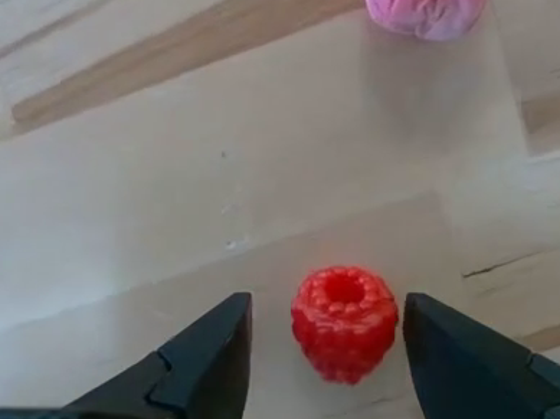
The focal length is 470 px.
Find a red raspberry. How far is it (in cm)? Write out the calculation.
Pixel: (343, 323)
Opposite edges: (344, 267), (344, 383)
Apparent size = 383 - 267 = 116 px
True size ≈ 2.6 cm
Depth = focal length * true size / apparent size = 470 * 2.6 / 116 = 10.5 cm
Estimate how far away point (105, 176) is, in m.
0.109
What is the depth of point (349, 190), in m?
0.108
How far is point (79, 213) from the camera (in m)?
0.111
